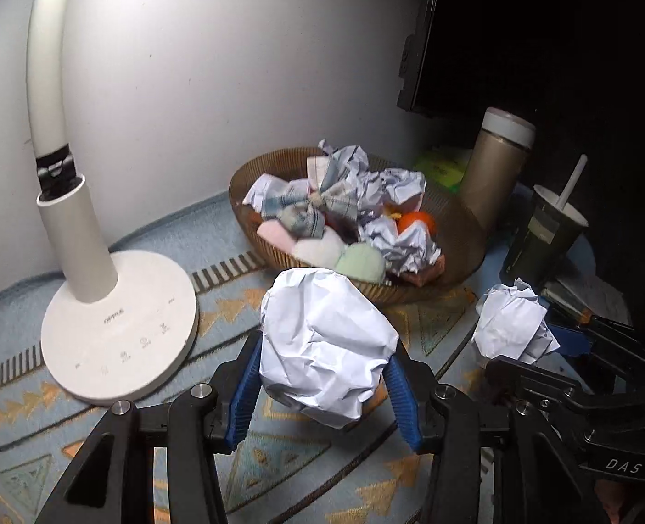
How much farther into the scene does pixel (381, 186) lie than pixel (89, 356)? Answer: 0.107 m
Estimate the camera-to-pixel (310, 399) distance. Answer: 0.091 m
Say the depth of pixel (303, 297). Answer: 0.104 m
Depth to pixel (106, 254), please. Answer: 0.190 m
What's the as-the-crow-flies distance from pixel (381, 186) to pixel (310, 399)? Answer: 0.211 m
